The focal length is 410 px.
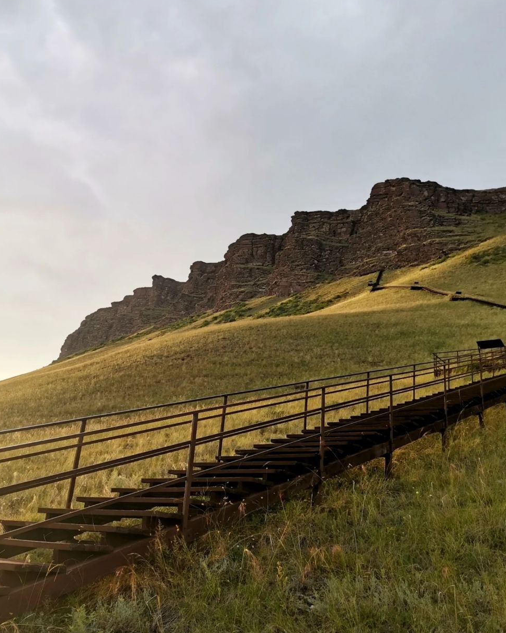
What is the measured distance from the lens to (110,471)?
29.5ft

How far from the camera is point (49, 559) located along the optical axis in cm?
470

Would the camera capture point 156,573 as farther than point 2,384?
No

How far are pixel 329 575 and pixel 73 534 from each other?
2.82 m

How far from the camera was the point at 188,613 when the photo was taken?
3438 millimetres

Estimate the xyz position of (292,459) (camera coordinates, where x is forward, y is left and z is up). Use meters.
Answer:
(6.28, -0.61, -2.20)

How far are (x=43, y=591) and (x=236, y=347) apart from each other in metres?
32.6

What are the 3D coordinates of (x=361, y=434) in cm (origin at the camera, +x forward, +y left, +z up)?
(734, -193, -211)

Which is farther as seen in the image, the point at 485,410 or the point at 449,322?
the point at 449,322

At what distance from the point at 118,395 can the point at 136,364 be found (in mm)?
8532

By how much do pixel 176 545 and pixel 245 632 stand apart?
1.31m

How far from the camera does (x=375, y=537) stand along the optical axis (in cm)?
445

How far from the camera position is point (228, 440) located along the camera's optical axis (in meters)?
11.8

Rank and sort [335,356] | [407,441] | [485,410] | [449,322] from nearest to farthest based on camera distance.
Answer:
[407,441], [485,410], [335,356], [449,322]

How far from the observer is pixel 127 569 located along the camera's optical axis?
13.2 ft

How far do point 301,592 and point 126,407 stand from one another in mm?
20891

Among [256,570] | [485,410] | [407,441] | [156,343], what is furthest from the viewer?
[156,343]

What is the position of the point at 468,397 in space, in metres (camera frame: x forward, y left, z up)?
(10.27, -5.39, -2.04)

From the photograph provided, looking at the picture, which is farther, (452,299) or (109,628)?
(452,299)

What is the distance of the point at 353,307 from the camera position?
206ft

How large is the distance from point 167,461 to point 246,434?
352 cm

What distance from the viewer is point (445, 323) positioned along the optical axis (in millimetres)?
37066

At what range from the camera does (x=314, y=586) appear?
3753 mm
